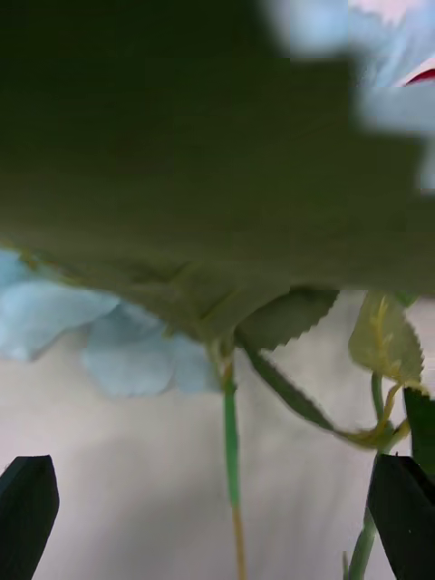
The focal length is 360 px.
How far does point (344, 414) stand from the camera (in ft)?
0.597

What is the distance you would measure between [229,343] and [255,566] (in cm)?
10.5

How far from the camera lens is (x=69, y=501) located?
0.140 m

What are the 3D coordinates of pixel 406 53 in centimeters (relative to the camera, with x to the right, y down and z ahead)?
(11.2, -13.9, 20.6)

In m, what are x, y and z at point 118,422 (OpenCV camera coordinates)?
(-0.041, 0.055, 0.148)

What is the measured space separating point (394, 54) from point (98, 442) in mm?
258

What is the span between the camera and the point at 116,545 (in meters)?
0.145

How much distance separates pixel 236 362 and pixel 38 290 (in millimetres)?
90

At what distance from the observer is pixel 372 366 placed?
0.134 m

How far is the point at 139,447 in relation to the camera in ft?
0.491

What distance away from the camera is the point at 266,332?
169 millimetres

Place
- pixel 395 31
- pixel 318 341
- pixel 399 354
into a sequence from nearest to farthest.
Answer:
pixel 399 354, pixel 318 341, pixel 395 31

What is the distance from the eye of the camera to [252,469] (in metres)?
0.165

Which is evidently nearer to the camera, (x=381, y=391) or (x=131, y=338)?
(x=131, y=338)

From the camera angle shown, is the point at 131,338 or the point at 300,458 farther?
the point at 300,458

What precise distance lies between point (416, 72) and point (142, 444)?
10.01 inches

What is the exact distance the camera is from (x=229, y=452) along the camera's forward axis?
162 mm

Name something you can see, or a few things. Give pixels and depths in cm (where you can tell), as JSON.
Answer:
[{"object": "blue flower", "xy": [136, 349], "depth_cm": 15.1}, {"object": "blurry leaf", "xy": [182, 153]}]
